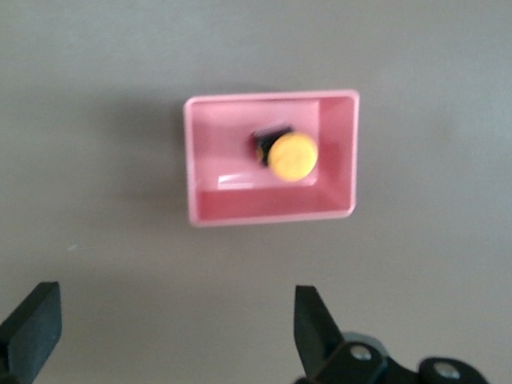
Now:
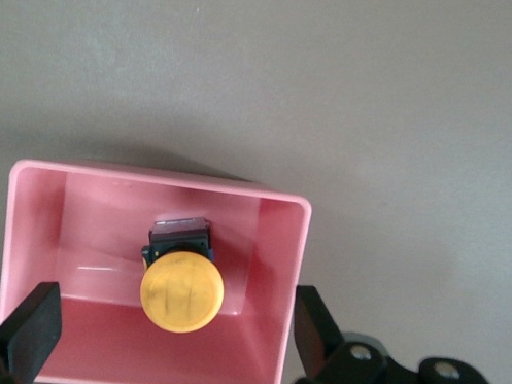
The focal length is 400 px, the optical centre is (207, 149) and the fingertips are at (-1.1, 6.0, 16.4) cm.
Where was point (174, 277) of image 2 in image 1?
[289, 146]
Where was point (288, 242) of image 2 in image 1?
[345, 124]
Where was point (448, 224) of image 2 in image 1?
[446, 99]
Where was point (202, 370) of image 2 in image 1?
[305, 209]
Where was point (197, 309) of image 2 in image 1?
[304, 163]
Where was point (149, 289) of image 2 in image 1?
[275, 157]
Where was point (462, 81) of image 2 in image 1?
[442, 1]
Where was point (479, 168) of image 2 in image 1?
[462, 57]
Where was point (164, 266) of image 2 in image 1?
[281, 142]
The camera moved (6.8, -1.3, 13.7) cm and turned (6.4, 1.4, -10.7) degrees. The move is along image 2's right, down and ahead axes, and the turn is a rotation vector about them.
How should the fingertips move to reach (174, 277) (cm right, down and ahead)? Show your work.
In image 1: (289, 146)
Lens distortion: small
With the camera's turn undone = (289, 146) rotated by (-6.4, -1.4, 10.7) degrees = (274, 205)
Disparity in x = 274 - 174 = 100 px
Pixels from centre = 274 - 207 = 67 px
Depth = (focal length * move right - pixels from centre * move ahead) / disparity = (400 * 6.8 - 67 * 13.7) / 100 = (2720 - 917.9) / 100 = 1802.1 / 100 = 18.0 cm
Right of the camera = (x - centre x) * depth / focal length = (174 - 207) * 18.0 / 400 = -1.5 cm
Down from the camera = (y - centre y) * depth / focal length = (277 - 149) * 18.0 / 400 = 5.8 cm
Offset = (right, down, depth) - fingertips = (-1.5, 5.8, 18.0) - (-1.1, 6.0, 16.4) = (-0.4, -0.2, 1.6) cm
Is that point where the fingertips would close? no
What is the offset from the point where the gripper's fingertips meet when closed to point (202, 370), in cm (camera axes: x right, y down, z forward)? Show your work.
In image 1: (305, 209)
Lens distortion: small
With the camera's turn undone = (305, 209) rotated by (-6.4, -1.4, 10.7) degrees = (280, 272)
Disparity in y = 272 - 370 = -98 px
Pixels from centre = 272 - 149 = 123 px
Depth = (focal length * move down - pixels from centre * move ahead) / disparity = (400 * (-1.3) - 123 * 13.7) / (-98) = (-520 - 1685.1) / (-98) = -2205.1 / (-98) = 22.5 cm
Right of the camera = (x - centre x) * depth / focal length = (202 - 207) * 22.5 / 400 = -0.3 cm
Down from the camera = (y - centre y) * depth / focal length = (370 - 149) * 22.5 / 400 = 12.4 cm
Offset = (right, down, depth) - fingertips = (-0.3, 12.4, 22.5) - (-1.1, 6.0, 16.4) = (0.8, 6.4, 6.1) cm
Is that point where the fingertips would close? no
